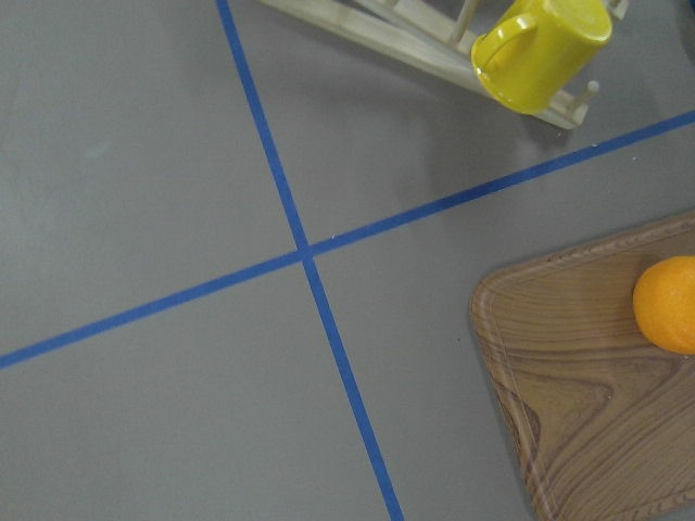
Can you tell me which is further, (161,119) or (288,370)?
(161,119)

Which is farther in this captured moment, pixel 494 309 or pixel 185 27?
pixel 185 27

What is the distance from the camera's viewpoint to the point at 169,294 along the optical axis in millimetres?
428

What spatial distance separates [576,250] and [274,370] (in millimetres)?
271

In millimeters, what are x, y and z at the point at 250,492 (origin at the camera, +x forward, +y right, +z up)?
(405, -78, -185)

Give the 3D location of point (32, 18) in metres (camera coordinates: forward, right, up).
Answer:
(0.459, -0.289, 0.223)

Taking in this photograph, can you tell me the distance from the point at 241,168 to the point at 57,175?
0.534 ft

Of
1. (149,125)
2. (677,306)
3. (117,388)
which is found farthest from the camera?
(149,125)

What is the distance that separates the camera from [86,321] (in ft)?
1.40

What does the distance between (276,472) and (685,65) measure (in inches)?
19.81

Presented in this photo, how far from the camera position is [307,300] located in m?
0.43

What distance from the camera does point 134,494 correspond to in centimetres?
40.6

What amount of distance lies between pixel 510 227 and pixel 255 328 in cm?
23.3

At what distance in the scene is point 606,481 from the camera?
389 millimetres

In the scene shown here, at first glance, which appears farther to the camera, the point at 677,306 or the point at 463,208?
the point at 463,208

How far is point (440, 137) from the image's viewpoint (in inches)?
17.46

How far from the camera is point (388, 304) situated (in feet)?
1.39

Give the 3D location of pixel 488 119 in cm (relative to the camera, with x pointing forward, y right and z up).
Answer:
(44.5, 12.4, 12.6)

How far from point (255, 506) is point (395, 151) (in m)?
0.32

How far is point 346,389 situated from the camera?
16.33 inches

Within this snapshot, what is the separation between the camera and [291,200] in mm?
438

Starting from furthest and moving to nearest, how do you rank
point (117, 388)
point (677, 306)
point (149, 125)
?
point (149, 125), point (117, 388), point (677, 306)

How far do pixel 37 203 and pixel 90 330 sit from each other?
123 mm
